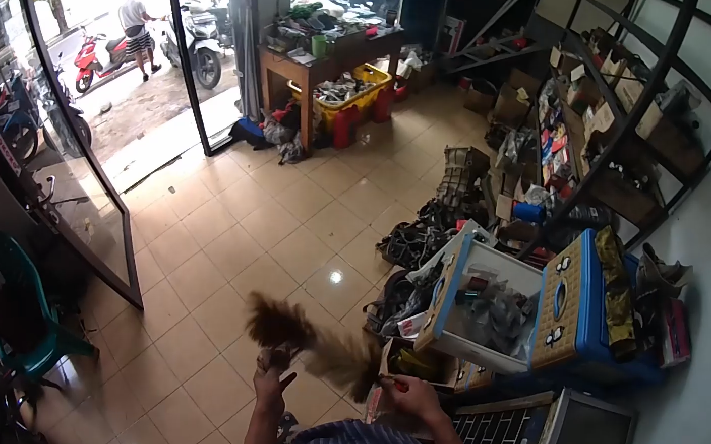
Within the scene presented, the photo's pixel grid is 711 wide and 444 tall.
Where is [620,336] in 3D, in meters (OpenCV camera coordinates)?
(0.651, 0.290, 0.512)

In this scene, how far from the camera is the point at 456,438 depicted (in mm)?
438

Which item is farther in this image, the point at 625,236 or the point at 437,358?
the point at 437,358

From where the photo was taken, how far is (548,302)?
0.810 metres

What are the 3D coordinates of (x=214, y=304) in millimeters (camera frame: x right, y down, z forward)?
(-825, 493, 1646)

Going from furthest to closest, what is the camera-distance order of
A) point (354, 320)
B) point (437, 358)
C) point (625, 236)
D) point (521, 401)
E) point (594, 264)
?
point (354, 320)
point (437, 358)
point (625, 236)
point (521, 401)
point (594, 264)

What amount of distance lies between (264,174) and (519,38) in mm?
3583

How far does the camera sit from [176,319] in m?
1.561

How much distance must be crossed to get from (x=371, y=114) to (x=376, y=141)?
260 mm

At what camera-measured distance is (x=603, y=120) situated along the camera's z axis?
1.031 m

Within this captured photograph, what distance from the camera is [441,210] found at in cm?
212.2

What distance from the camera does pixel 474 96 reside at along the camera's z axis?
3286 millimetres

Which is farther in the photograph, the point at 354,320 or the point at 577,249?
the point at 354,320

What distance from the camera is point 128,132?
292.9 cm

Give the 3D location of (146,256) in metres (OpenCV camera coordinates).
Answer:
(-1.461, 0.259, 1.806)

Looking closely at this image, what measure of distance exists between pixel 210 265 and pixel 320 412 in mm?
1123

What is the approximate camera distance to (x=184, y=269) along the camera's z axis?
1.786m

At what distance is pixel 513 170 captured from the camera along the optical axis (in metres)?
2.418

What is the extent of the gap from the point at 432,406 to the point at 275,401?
0.305 meters

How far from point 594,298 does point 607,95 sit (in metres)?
0.840

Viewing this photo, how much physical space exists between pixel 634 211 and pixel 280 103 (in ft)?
8.525

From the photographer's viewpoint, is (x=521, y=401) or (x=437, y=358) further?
(x=437, y=358)

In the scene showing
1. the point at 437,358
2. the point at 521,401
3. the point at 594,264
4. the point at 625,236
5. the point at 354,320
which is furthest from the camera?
the point at 354,320
